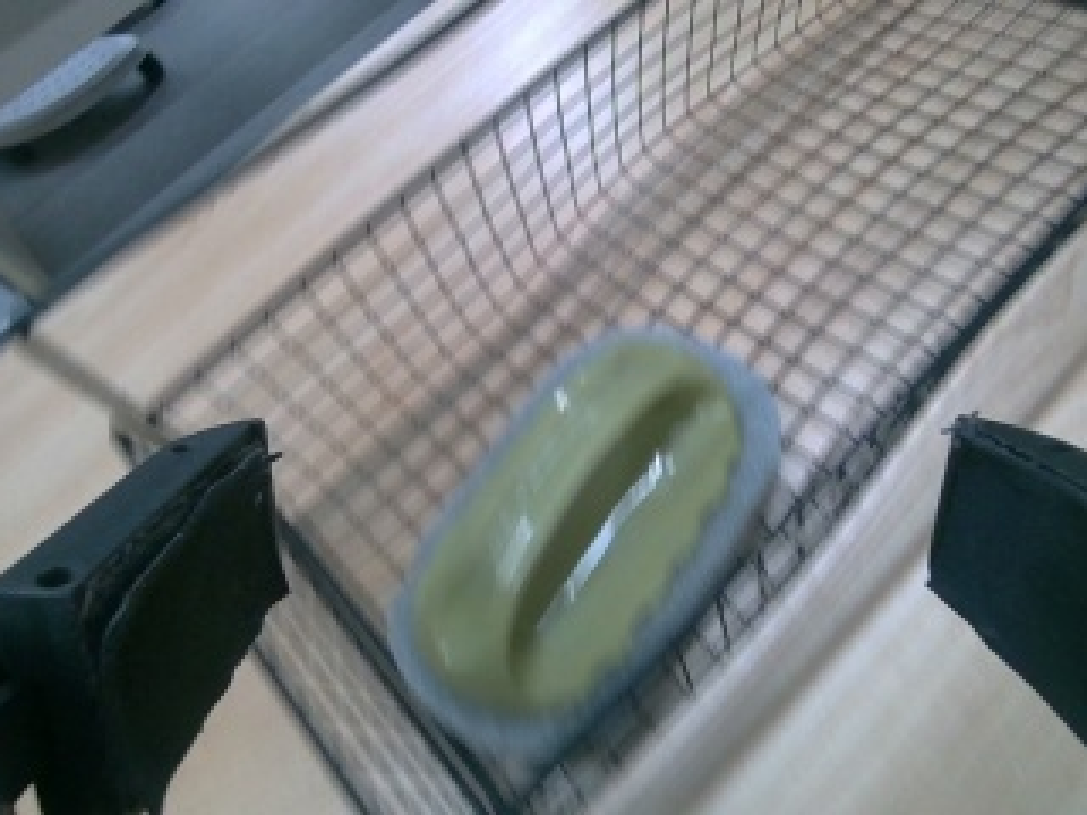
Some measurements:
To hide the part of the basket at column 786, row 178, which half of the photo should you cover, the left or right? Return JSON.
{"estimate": "right"}

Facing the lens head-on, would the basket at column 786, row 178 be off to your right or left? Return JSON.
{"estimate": "left"}

